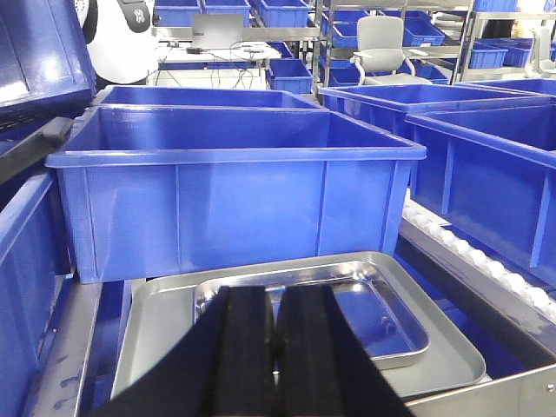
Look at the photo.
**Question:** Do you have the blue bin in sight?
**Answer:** yes

